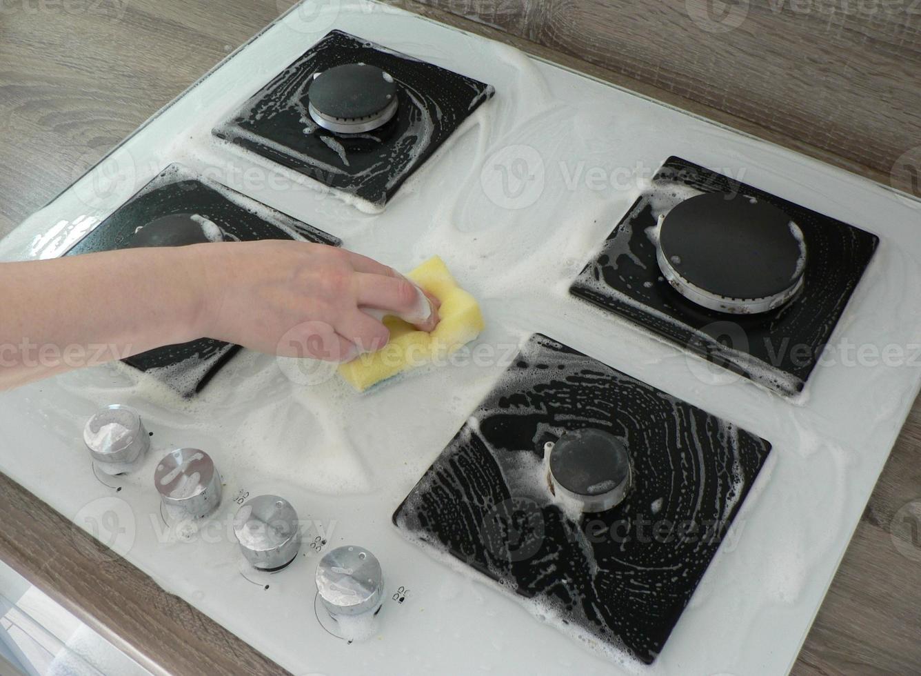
Question: How wide do my fingers need to spread to hold the burner cap near x=732, y=253?
Answer: 4 inches or so.

Question: Measure the width of the yellow sponge from the image.
Answer: Around 2 inches, I'd say.

Question: how big is the yellow sponge lengthwise
Answer: I make the yellow sponge about 4 inches.

Question: Estimate the distance from the camera to the yellow sponge.
Answer: Its depth is about 33 inches.

